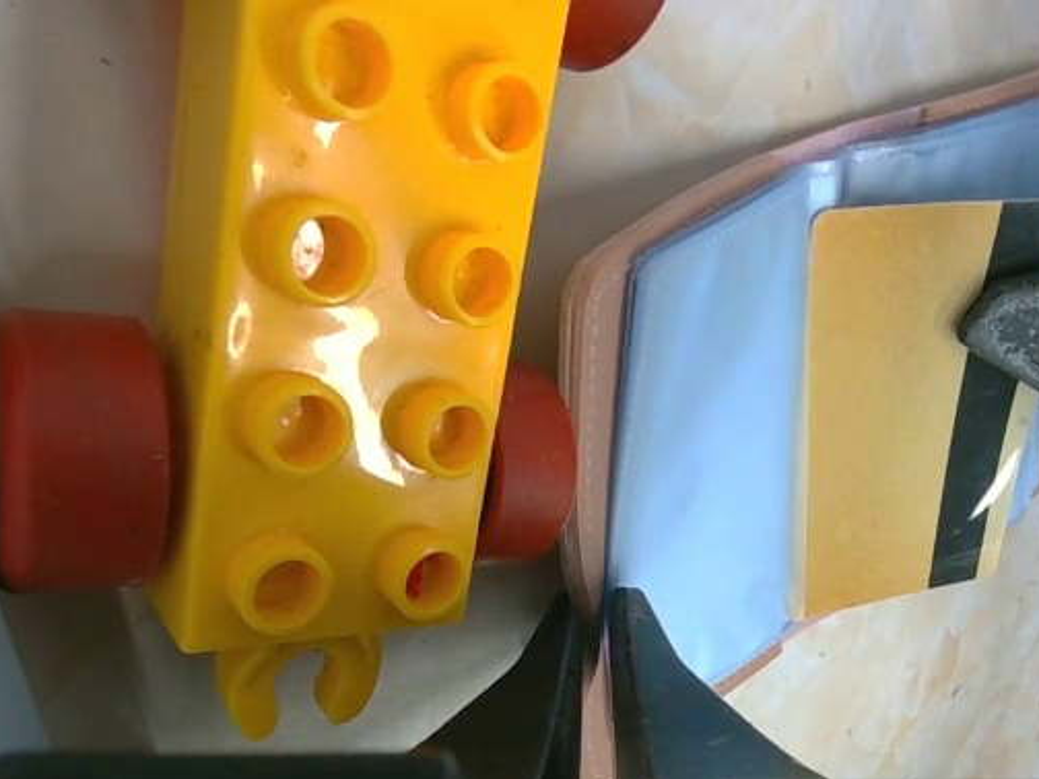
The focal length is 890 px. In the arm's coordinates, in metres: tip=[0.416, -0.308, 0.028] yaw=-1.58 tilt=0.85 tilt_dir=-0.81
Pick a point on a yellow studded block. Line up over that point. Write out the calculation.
Yellow studded block: at (365, 104)
Where the gripper would land: (577, 596)
Offset right in the picture ≈ -0.050 m
Offset up in the picture ≈ 0.073 m
Picture right, in the arm's axes = (cos(yaw), sin(yaw)) = (cos(-1.58), sin(-1.58)) = (-0.009, -1.000)
Picture up, in the arm's axes = (-sin(yaw), cos(yaw)) = (1.000, -0.009)
Move = offset right * picture right + offset up * picture up = -0.050 * (-0.009, -1.000) + 0.073 * (1.000, -0.009) = (0.073, 0.049) m
Target = tip + move = (0.416, -0.308) + (0.073, 0.049) = (0.489, -0.259) m
Length of the move = sqrt(0.073^2 + 0.049^2) = 0.088 m
Lined up before the move (within 0.02 m)? 0.088 >= 0.02, so no
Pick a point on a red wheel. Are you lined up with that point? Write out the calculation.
Red wheel: at (75, 392)
Where the gripper would land: (577, 596)
Offset right in the picture ≈ -0.073 m
Offset up in the picture ≈ 0.049 m
Picture right, in the arm's axes = (cos(yaw), sin(yaw)) = (cos(-1.58), sin(-1.58)) = (-0.009, -1.000)
Picture up, in the arm's axes = (-sin(yaw), cos(yaw)) = (1.000, -0.009)
Move = offset right * picture right + offset up * picture up = -0.073 * (-0.009, -1.000) + 0.049 * (1.000, -0.009) = (0.050, 0.073) m
Target = tip + move = (0.416, -0.308) + (0.050, 0.073) = (0.466, -0.235) m
Length of the move = sqrt(0.050^2 + 0.073^2) = 0.088 m
Lined up (within 0.02 m)? 0.088 >= 0.02, so no
